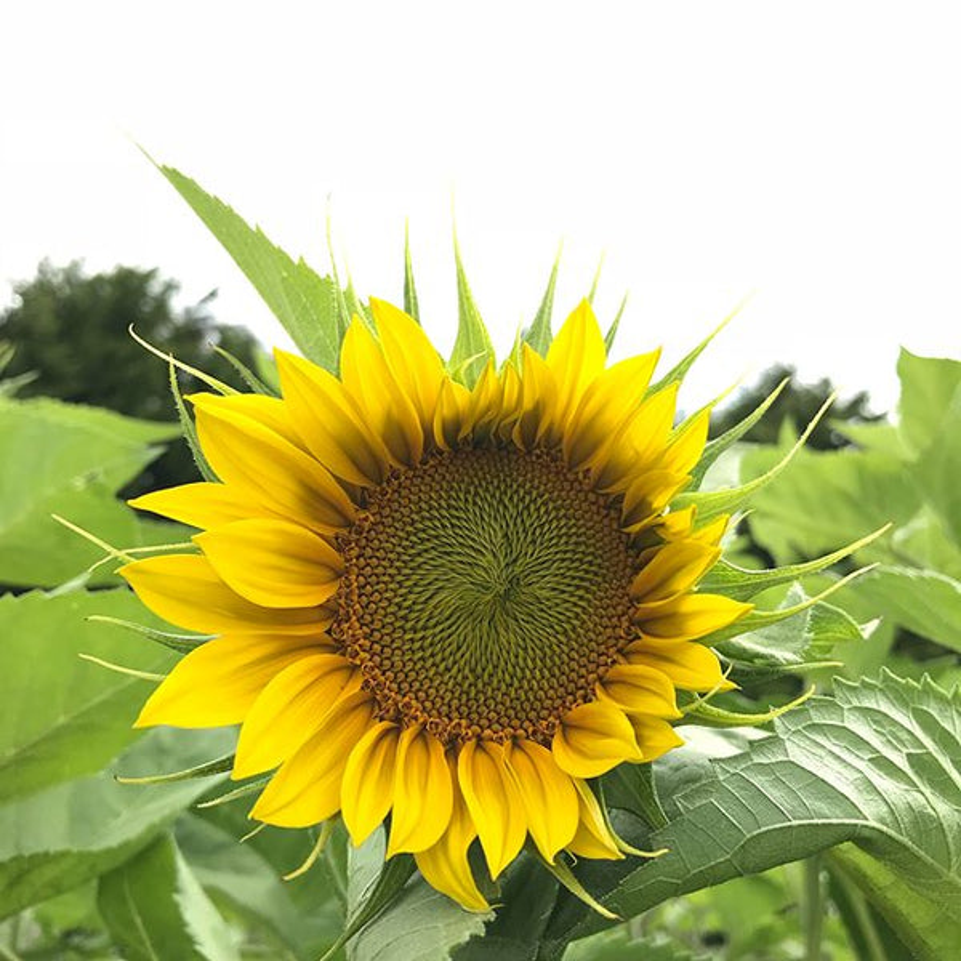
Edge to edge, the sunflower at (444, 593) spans 19.8 centimetres.
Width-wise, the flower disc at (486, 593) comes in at 9.9 centimetres.
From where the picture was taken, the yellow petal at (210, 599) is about 63.4 centimetres away.
